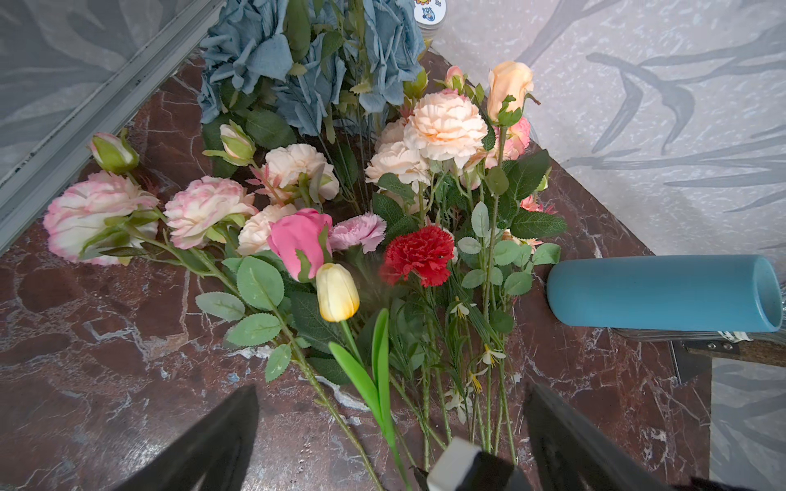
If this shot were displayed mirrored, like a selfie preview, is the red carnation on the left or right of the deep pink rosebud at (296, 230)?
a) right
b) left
b

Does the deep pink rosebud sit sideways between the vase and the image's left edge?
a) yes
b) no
a

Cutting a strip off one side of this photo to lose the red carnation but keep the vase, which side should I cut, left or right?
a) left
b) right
a

